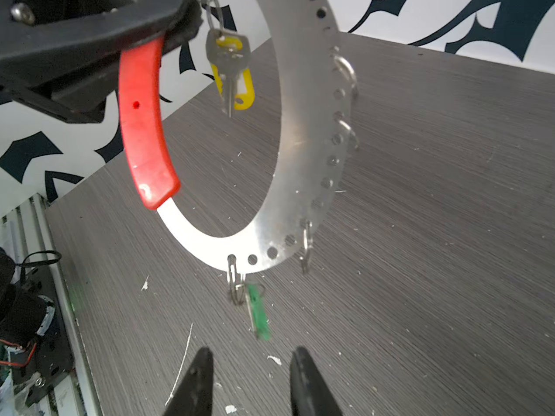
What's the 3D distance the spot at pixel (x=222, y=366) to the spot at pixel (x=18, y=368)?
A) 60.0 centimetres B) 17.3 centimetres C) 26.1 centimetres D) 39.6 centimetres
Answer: C
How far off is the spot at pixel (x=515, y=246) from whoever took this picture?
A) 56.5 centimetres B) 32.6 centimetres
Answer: B
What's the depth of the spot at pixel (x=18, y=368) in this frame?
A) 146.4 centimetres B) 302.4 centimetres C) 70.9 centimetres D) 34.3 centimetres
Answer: D
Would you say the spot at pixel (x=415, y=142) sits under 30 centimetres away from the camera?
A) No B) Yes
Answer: A
